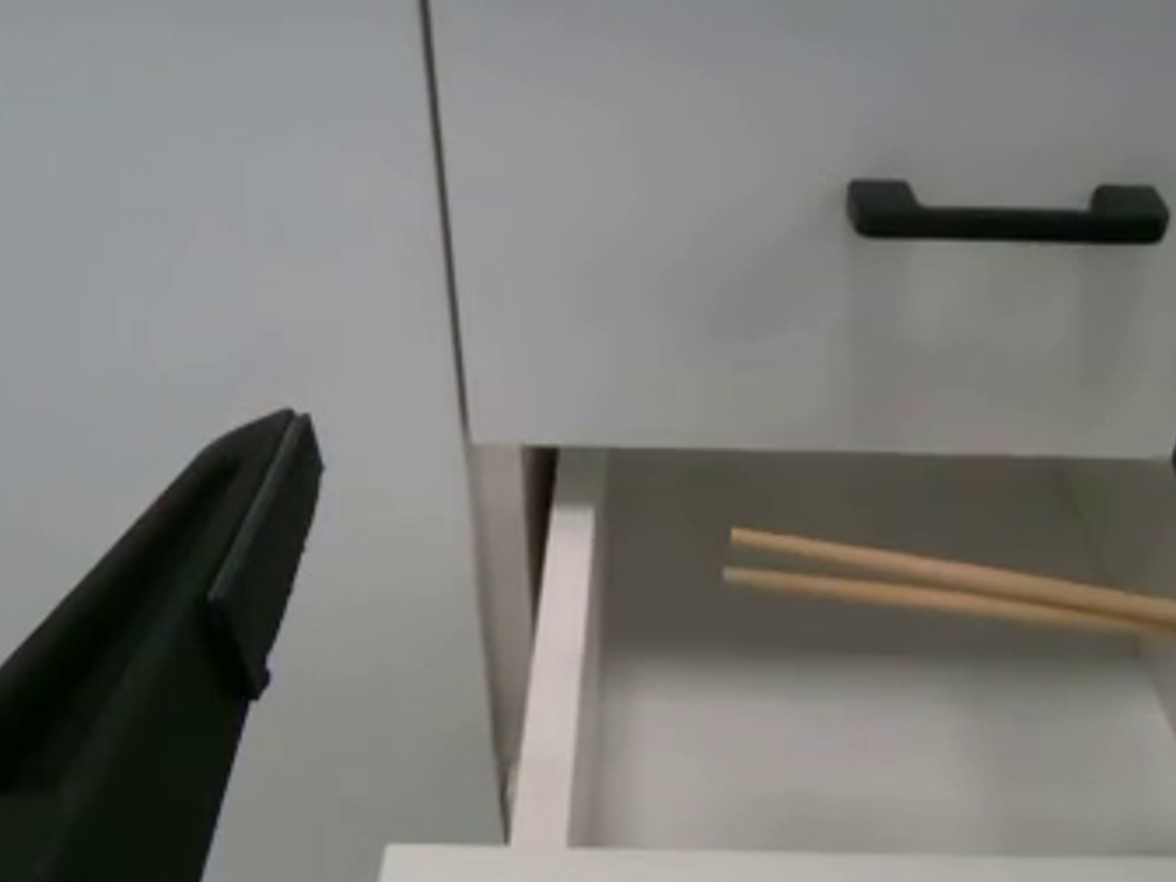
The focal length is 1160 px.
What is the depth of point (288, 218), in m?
0.377
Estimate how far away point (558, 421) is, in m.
0.425
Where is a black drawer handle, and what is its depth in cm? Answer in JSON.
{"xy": [1121, 222], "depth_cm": 36.5}
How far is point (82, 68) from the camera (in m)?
0.347
